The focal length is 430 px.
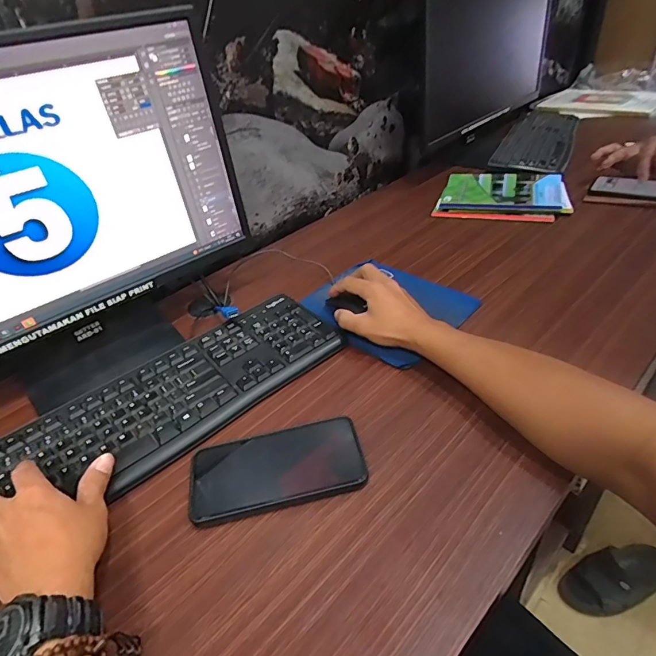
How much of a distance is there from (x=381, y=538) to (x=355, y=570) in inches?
1.30

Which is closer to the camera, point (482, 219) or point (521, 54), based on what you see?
point (482, 219)

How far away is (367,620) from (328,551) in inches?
2.24

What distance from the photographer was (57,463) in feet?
1.417

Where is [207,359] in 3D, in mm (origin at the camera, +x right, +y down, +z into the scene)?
(-148, 38, 534)

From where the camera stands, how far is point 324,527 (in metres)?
0.370

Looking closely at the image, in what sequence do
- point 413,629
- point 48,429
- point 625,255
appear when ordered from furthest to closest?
point 625,255 > point 48,429 > point 413,629

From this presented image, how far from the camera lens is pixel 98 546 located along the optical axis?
33.9 cm

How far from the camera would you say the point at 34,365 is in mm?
553

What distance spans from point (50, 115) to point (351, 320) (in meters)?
0.384

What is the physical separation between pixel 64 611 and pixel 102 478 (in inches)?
5.29

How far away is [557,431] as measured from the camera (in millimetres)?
378

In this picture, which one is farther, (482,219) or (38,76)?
(482,219)

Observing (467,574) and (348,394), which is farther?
(348,394)

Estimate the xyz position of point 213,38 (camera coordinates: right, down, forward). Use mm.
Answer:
(-167, -423, 634)

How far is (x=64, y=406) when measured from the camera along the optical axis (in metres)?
0.496

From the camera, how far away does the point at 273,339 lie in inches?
21.58

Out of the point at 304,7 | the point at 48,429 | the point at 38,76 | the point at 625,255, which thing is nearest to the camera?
the point at 38,76

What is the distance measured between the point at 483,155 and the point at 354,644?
3.573 ft

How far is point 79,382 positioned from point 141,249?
0.615ft

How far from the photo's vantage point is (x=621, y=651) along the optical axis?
2.918ft

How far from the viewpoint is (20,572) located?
0.992ft

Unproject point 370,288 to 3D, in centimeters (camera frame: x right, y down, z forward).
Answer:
(5.2, -4.9, 53.2)
